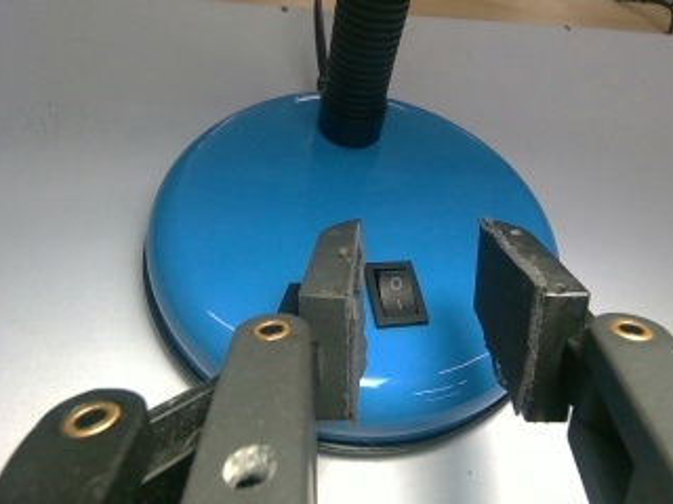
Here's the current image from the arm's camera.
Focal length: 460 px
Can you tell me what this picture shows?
A robot gripper with two dark fingers is reaching over a shiny round blue base that has a black rocker switch and a black ribbed neck, resting on a pale surface.
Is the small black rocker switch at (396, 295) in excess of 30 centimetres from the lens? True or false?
false
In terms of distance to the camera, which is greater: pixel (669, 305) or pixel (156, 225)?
pixel (669, 305)
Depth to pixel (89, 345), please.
14 centimetres
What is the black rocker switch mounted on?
The rocker switch is on the round blue base.
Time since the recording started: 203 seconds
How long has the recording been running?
The recording has been running for 203 seconds.
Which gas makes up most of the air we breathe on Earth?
Nitrogen
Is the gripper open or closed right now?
The gripper is open, with a clear gap between its two fingers.
